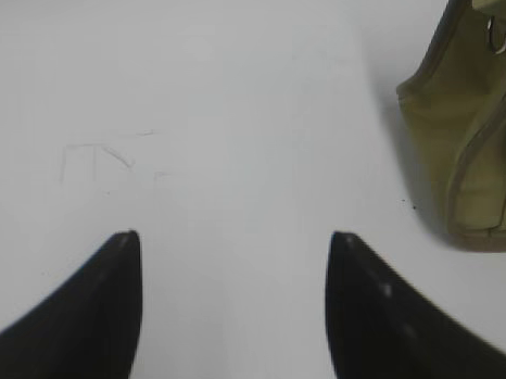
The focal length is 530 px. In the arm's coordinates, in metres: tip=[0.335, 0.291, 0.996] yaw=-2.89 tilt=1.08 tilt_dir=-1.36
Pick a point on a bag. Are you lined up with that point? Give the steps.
Bag: pixel (494, 136)
Spot straight below the gripper: below the picture
Offset right in the picture ≈ 0.116 m
Offset up in the picture ≈ 0.096 m
Picture right, in the arm's axes = (cos(yaw), sin(yaw)) = (cos(-2.89), sin(-2.89)) = (-0.969, -0.249)
Picture up, in the arm's axes = (-sin(yaw), cos(yaw)) = (0.249, -0.969)
Move = offset right * picture right + offset up * picture up = 0.116 * (-0.969, -0.249) + 0.096 * (0.249, -0.969) = (-0.088, -0.122) m
Target = tip + move = (0.335, 0.291) + (-0.088, -0.122) = (0.247, 0.169) m
Length of the move = sqrt((-0.088)^2 + (-0.122)^2) = 0.150 m
Lined up (within 0.02 m)? 0.150 >= 0.02, so no
